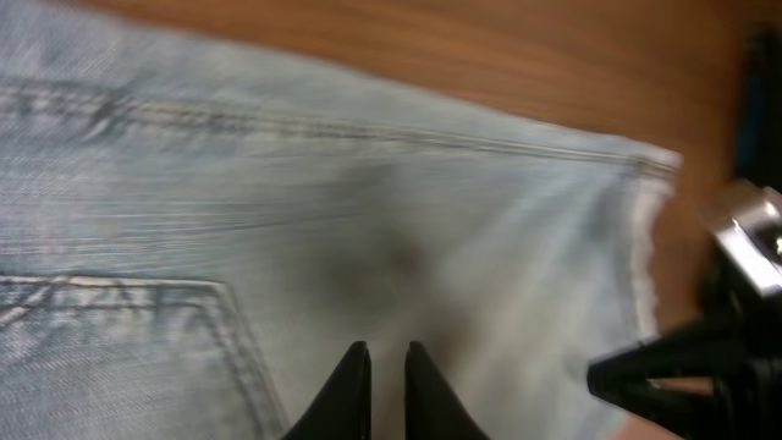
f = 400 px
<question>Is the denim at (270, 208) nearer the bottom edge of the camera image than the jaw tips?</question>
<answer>no</answer>
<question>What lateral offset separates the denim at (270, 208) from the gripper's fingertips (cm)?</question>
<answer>left by 5.1 cm</answer>
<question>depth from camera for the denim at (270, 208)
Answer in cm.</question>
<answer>16.7 cm</answer>
